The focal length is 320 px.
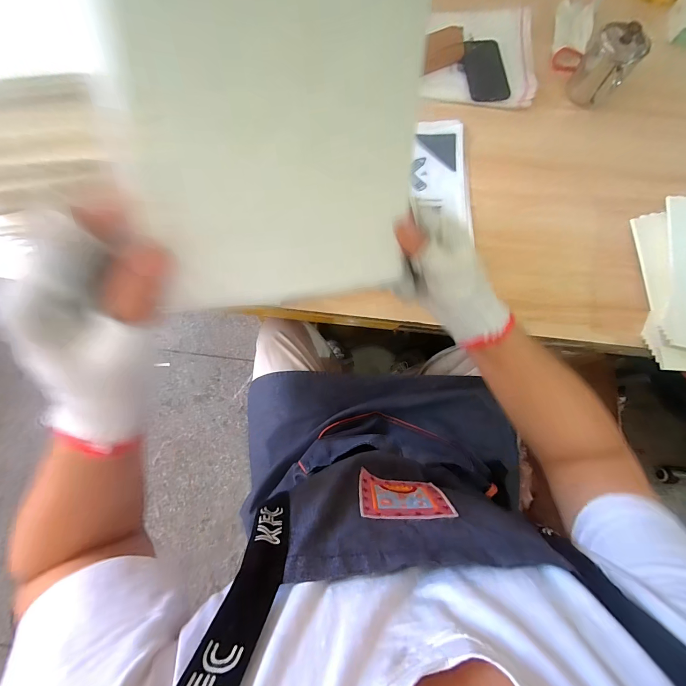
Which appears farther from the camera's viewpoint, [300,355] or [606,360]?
[606,360]

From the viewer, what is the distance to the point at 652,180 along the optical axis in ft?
1.904

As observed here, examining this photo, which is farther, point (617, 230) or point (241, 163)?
point (241, 163)

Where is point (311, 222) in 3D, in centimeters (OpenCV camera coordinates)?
(-6.9, -26.1, 70.4)

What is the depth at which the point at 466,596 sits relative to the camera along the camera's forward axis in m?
0.198

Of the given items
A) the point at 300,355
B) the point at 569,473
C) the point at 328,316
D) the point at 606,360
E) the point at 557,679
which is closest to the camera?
the point at 557,679

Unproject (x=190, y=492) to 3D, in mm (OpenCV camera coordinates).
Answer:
(-572, 559, 1216)

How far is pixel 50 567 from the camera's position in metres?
0.236

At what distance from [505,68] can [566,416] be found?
68.0 cm

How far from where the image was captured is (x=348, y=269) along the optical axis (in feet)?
2.435

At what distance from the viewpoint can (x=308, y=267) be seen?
726 millimetres

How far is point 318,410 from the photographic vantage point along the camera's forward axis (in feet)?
1.884

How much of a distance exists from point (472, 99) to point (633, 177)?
1.073 ft

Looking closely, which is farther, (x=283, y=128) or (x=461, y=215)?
(x=283, y=128)

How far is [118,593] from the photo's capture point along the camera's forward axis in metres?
0.214

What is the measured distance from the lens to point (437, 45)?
0.618m

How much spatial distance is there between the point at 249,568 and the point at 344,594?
0.064 m

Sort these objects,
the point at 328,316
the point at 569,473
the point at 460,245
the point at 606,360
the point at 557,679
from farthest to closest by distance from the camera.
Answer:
the point at 606,360, the point at 328,316, the point at 569,473, the point at 460,245, the point at 557,679

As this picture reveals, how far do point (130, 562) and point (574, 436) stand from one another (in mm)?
384

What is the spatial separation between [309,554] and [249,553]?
4.1cm

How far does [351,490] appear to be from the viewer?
30.4cm

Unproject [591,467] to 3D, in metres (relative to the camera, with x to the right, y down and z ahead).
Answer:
(0.229, 0.115, 0.299)

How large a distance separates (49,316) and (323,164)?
63.9 centimetres
